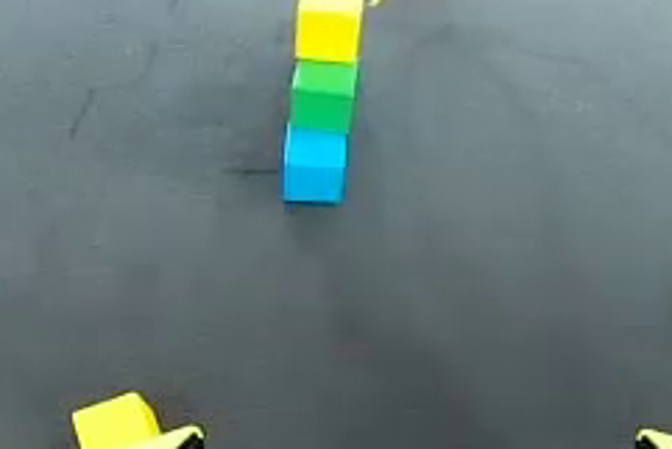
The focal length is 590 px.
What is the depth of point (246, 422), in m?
0.239
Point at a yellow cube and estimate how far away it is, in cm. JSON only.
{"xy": [330, 4], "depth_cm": 26.7}
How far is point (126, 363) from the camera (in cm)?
24.2
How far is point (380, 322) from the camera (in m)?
0.278
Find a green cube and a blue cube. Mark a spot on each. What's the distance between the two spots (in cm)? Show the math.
Green cube: at (324, 87), depth ≈ 27.7 cm
Blue cube: at (313, 154), depth ≈ 28.9 cm
Gap in the image plane ≈ 3.2 cm
Depth gap = 28.9 − 27.7 = 1.2 cm
Distance = √(gap in the image plane² + depth gap²) = √(3.2² + 1.2²) = 3.4 cm
